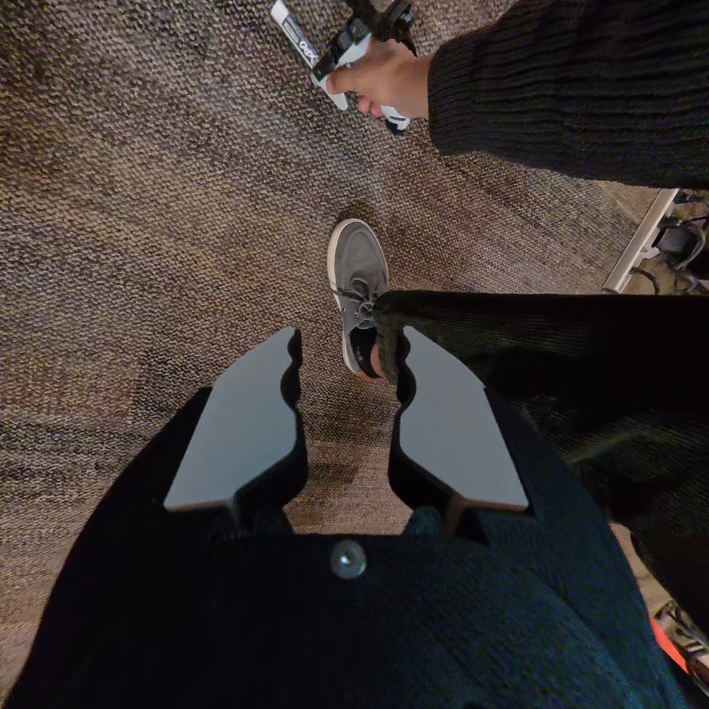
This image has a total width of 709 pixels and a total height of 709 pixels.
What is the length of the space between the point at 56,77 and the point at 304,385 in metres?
0.532

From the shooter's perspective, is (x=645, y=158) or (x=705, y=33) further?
(x=645, y=158)

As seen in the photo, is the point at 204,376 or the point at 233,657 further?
the point at 204,376

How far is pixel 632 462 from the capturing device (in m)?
0.208

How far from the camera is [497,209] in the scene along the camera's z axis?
2.042ft

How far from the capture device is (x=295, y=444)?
0.075 m

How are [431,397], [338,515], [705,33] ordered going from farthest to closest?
[338,515] > [705,33] > [431,397]

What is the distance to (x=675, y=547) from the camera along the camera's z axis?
18.5cm

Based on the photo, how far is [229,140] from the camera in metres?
0.428

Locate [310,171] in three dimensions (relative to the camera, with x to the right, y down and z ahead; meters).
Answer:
(-0.071, -0.290, 0.478)

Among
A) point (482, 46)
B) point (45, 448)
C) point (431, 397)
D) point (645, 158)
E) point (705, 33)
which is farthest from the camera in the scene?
point (45, 448)

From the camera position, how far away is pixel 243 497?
63mm

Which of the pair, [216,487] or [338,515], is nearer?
[216,487]

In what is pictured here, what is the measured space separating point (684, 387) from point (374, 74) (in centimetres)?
41.2

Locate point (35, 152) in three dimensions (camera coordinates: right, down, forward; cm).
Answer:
(-39.2, -24.7, 36.6)

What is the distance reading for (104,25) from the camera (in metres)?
0.347

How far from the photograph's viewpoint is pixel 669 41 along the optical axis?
0.547 feet

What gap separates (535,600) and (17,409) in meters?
0.686

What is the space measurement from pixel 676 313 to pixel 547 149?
6.63 inches

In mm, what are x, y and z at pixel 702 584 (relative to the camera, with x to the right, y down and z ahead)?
(201, 133, 176)

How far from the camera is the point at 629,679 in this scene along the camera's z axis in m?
0.041

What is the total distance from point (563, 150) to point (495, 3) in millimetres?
471

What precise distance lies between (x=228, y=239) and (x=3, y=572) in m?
0.731
